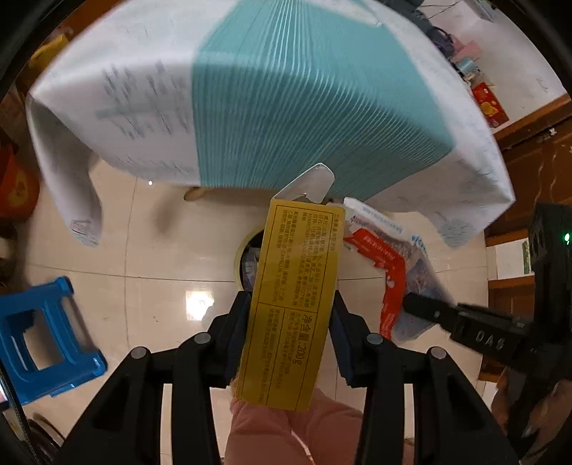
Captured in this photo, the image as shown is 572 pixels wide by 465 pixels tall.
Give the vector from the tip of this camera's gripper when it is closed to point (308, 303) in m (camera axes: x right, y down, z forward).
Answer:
(0.012, -0.005, -0.025)

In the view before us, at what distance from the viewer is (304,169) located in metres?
0.23

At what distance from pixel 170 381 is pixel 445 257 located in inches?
53.82

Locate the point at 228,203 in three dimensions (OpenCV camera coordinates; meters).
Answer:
(-0.198, -0.137, 0.749)

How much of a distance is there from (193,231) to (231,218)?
0.456 ft

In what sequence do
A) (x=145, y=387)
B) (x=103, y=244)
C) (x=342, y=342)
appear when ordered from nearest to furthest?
(x=145, y=387) → (x=342, y=342) → (x=103, y=244)

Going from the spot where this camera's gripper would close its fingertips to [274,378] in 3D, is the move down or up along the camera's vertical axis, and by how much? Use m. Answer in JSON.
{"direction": "down", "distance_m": 0.036}

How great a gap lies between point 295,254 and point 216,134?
12.8 cm

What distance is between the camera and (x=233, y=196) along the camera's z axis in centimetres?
75.7

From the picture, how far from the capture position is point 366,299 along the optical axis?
2.770 feet

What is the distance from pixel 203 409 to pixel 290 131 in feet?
0.60

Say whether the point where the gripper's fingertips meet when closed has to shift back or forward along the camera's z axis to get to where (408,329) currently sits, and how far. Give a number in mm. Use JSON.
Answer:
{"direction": "forward", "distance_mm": 40}

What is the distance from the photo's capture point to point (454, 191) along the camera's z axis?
0.753 feet

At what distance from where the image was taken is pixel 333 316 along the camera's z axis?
100 mm

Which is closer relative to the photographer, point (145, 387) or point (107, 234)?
point (145, 387)

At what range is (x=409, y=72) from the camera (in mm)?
160

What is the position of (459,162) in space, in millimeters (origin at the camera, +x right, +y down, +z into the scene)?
(185, -84, 168)

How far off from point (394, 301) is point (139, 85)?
0.27 m

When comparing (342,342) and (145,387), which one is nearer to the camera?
(145,387)

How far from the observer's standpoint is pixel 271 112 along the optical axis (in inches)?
5.63

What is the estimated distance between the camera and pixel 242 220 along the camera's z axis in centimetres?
75.4

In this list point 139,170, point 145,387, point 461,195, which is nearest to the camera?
point 145,387

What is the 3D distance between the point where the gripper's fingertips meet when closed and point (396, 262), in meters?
0.11

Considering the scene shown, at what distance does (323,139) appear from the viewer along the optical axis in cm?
17.3

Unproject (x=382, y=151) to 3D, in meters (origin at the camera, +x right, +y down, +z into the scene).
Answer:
(0.091, -0.085, 0.179)

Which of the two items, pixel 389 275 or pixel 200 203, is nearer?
pixel 389 275

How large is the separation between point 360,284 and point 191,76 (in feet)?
2.88
